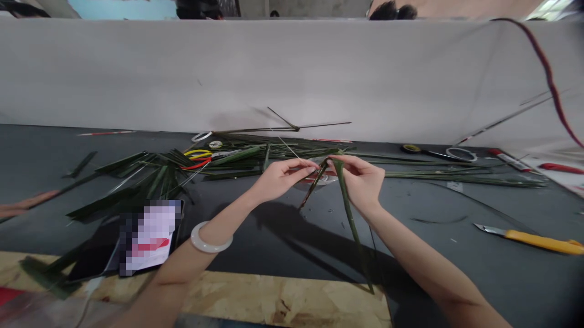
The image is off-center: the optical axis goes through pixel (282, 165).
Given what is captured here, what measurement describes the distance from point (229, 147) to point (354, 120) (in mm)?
481

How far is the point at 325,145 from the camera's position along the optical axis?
0.542m

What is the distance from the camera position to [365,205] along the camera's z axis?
0.698ft

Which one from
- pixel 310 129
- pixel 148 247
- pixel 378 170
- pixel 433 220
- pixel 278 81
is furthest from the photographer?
pixel 310 129

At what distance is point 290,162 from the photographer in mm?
225

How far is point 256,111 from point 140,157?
456 millimetres

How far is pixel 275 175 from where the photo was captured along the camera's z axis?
8.60 inches

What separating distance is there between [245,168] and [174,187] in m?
0.210

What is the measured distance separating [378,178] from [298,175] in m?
0.114

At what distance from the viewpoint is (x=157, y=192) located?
40.0 cm

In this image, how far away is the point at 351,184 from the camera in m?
0.212

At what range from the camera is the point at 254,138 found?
1.865 ft

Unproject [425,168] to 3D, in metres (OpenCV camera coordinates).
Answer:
(0.476, 0.014, 0.482)

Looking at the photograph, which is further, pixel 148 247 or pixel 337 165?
pixel 148 247

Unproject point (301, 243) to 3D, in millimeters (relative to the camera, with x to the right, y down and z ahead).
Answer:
(38, 216, 304)

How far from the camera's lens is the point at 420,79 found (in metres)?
0.501

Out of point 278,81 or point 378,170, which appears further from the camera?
point 278,81

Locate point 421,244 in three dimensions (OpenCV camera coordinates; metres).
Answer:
(0.203, 0.153, 0.211)

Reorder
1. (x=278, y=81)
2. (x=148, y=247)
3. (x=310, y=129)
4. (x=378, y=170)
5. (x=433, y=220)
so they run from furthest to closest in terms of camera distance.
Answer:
(x=310, y=129)
(x=278, y=81)
(x=433, y=220)
(x=148, y=247)
(x=378, y=170)

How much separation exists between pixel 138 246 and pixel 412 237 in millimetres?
518

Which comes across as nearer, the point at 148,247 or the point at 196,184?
the point at 148,247

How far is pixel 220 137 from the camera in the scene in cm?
61.2

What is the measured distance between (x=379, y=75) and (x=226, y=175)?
2.212 feet
